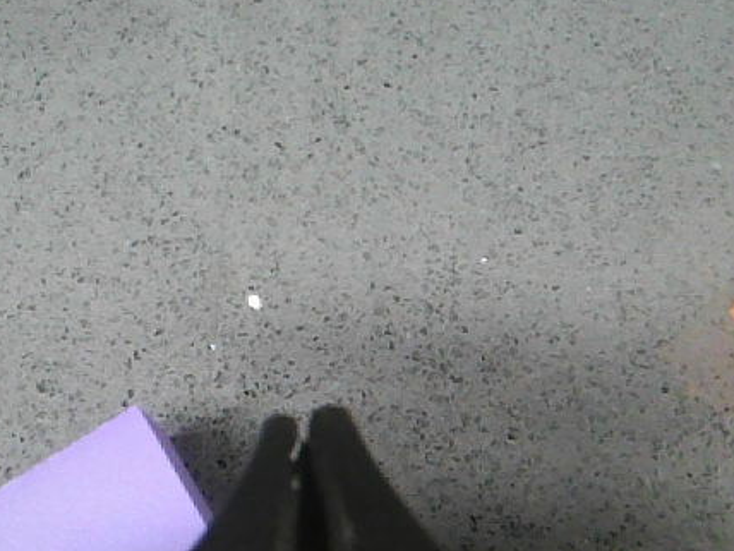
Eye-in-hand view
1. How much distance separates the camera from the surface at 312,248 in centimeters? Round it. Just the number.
31
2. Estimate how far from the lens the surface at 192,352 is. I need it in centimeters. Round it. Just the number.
29
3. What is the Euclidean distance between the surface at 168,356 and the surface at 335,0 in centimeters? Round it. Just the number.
16
